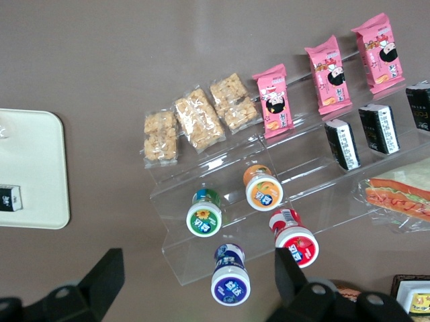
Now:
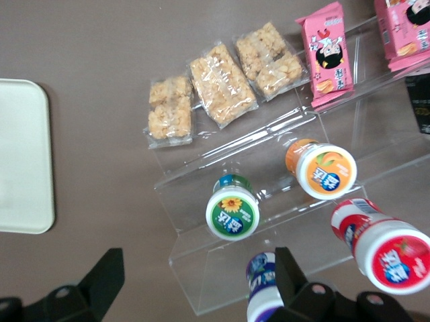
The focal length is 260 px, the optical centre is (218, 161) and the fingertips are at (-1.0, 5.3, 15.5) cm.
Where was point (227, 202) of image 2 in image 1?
[200, 213]
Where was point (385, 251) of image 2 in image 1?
[289, 245]
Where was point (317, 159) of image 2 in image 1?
[257, 186]
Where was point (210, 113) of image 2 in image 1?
[190, 140]
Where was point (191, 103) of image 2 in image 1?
[176, 133]
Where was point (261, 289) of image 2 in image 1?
[220, 267]
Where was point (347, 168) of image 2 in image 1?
[277, 191]
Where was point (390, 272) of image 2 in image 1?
[292, 256]
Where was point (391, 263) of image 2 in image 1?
[292, 251]
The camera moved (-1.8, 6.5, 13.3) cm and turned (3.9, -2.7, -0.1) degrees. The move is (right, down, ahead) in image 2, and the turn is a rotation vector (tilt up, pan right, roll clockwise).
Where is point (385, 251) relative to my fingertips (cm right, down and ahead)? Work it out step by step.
Same point in image 1: (289, 245)
Lens distortion: small
Corrected for the turn = (289, 245) rotated by (-3.9, 2.7, 0.1) degrees = (304, 267)
Parallax in x = 304 - 385 = -81 px
Pixels from centre = 304 - 218 = 86 px
Depth = (focal length · move right - pixels from centre · move ahead) / parallax = (260 · (-1.8) - 86 · 13.3) / (-81) = (-468 - 1143.8) / (-81) = -1611.8 / (-81) = 19.9 cm
Right of the camera ≈ 13.0 cm
Down from the camera ≈ 7.0 cm
Offset = (right, down, depth) - fingertips = (13.0, 7.0, 19.9) - (-1.0, 5.3, 15.5) = (14.0, 1.7, 4.4) cm
Is that point where the fingertips would close? no
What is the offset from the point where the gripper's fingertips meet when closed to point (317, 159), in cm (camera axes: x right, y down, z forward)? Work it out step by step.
Same point in image 1: (257, 186)
Lens distortion: small
Corrected for the turn = (257, 186) rotated by (-3.9, 2.7, 0.1) degrees = (270, 204)
Parallax in x = 270 - 317 = -47 px
Pixels from centre = 270 - 218 = 52 px
Depth = (focal length · move right - pixels from centre · move ahead) / parallax = (260 · (-1.8) - 52 · 13.3) / (-47) = (-468 - 691.6) / (-47) = -1159.6 / (-47) = 24.7 cm
Right of the camera = (x - centre x) · depth / focal length = (317 - 218) · 24.7 / 260 = 9.4 cm
Down from the camera = (y - centre y) · depth / focal length = (159 - 161) · 24.7 / 260 = -0.2 cm
Offset = (right, down, depth) - fingertips = (9.4, -0.2, 24.7) - (-1.0, 5.3, 15.5) = (10.4, -5.5, 9.2) cm
Is that point where the fingertips would close? no
